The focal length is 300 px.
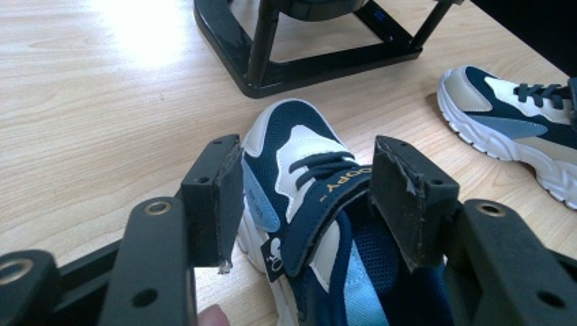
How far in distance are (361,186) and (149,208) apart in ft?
0.30

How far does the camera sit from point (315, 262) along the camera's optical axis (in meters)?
0.13

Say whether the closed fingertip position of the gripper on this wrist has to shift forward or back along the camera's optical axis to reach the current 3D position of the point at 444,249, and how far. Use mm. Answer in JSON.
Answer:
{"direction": "back", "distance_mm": 30}

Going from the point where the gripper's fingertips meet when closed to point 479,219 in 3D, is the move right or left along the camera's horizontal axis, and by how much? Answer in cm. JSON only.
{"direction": "right", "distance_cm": 3.9}

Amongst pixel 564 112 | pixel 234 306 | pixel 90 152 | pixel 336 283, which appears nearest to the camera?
pixel 336 283

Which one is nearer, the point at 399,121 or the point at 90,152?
the point at 90,152

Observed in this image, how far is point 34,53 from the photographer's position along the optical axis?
244 millimetres

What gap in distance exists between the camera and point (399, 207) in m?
0.09

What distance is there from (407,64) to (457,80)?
83 mm

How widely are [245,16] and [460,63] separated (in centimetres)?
31.1

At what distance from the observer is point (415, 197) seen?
79 millimetres

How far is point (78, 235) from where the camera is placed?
180mm

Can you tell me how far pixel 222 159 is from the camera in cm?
8.7

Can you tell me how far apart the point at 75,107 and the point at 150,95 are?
55 mm

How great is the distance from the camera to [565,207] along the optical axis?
311mm

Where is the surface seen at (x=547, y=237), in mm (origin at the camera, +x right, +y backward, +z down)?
(248, -280, 71)

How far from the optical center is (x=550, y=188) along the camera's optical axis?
311mm

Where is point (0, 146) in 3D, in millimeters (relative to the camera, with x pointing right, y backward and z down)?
(-193, -197, -11)

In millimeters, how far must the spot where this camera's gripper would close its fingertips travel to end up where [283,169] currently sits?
76

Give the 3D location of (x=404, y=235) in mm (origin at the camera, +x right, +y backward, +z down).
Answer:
(34, -86, 21)

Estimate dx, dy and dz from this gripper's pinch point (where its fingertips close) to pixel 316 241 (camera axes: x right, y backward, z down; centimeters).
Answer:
(0.7, -2.1, 3.9)

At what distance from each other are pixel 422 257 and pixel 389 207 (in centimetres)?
1.9

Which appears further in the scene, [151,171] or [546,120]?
[546,120]

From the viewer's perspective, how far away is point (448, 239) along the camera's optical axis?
0.08 meters

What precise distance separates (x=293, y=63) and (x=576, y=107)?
0.28m

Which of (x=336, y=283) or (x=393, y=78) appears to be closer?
(x=336, y=283)

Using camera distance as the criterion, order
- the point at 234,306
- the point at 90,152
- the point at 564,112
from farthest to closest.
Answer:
the point at 564,112 → the point at 90,152 → the point at 234,306
